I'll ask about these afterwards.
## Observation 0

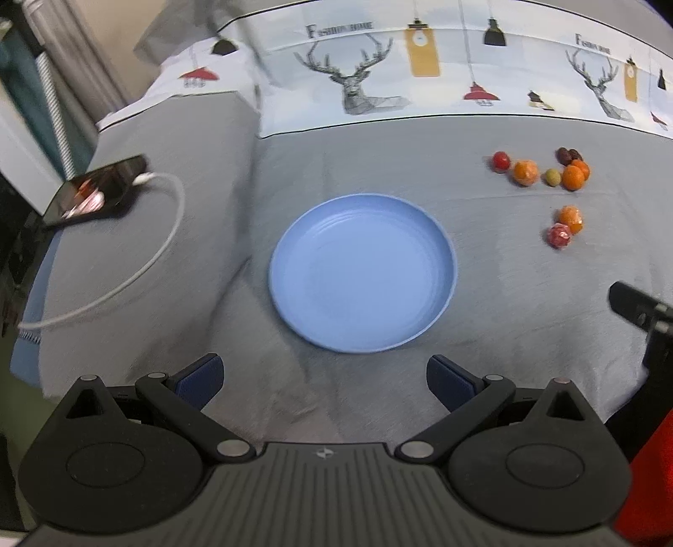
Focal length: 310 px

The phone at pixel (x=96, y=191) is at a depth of 25.4cm.
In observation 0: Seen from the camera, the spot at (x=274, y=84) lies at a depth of 54.6cm.
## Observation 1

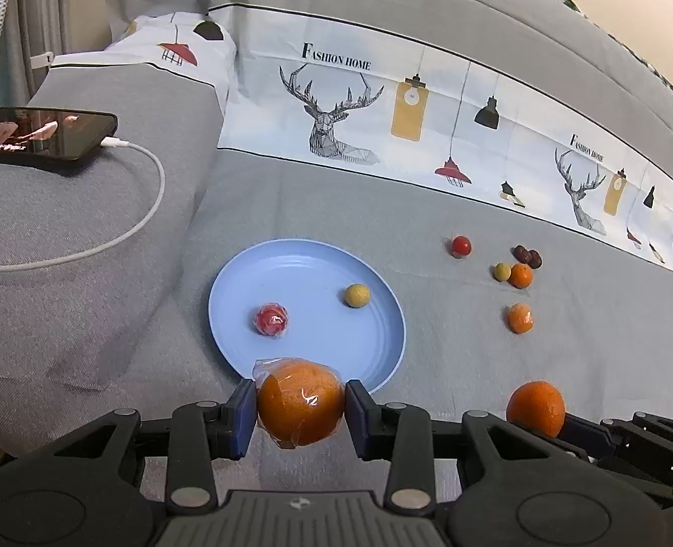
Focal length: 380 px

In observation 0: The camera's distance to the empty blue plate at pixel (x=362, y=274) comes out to 34.6cm.
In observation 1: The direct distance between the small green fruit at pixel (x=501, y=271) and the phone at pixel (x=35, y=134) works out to 58.8cm.
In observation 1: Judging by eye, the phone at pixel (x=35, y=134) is 22.2cm from the camera.
